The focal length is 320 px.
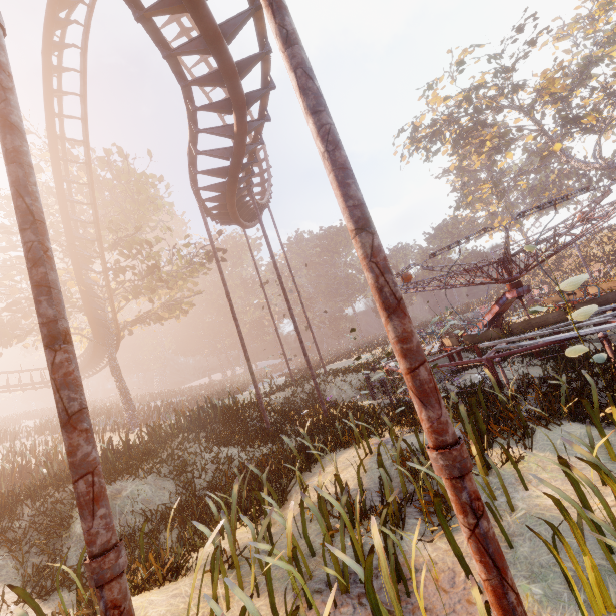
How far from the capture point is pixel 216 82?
7.16 metres

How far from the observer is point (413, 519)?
4.56 meters

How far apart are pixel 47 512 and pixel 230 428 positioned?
5178 mm

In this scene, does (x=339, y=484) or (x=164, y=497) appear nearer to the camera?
(x=339, y=484)

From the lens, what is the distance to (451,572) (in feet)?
11.1

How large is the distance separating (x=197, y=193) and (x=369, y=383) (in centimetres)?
981

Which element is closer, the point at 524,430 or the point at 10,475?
the point at 524,430

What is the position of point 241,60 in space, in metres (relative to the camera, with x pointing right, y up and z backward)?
(-1.51, 5.63, -7.22)

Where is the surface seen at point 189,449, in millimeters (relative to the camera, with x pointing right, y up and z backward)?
(-3739, -4457, -10156)

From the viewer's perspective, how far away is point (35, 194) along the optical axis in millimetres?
2231

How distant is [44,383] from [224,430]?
30227 millimetres

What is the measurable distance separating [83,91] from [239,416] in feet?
49.8

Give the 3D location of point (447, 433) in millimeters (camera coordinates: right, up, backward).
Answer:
(742, -666, -1723)

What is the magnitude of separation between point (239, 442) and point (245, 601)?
30.7 feet

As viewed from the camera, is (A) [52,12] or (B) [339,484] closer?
(B) [339,484]

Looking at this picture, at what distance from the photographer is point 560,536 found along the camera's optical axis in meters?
2.45

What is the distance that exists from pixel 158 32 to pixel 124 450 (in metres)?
13.4

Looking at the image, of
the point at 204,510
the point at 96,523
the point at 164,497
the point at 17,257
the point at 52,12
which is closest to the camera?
the point at 96,523

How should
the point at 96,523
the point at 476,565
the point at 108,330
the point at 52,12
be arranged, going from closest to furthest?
the point at 476,565 → the point at 96,523 → the point at 52,12 → the point at 108,330

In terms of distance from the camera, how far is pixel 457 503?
1704 millimetres

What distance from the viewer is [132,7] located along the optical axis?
18.6ft

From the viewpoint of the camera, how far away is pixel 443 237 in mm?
65437

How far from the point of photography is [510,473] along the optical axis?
15.3 ft
